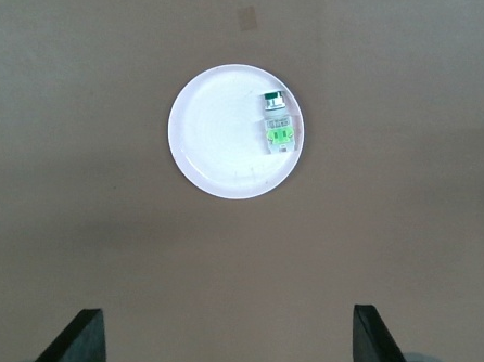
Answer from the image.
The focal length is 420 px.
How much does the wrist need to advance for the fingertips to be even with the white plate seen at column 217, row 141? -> approximately 17.0 inches
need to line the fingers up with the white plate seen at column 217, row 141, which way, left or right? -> left
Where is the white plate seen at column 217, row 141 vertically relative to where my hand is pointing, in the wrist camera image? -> up 1.8 inches
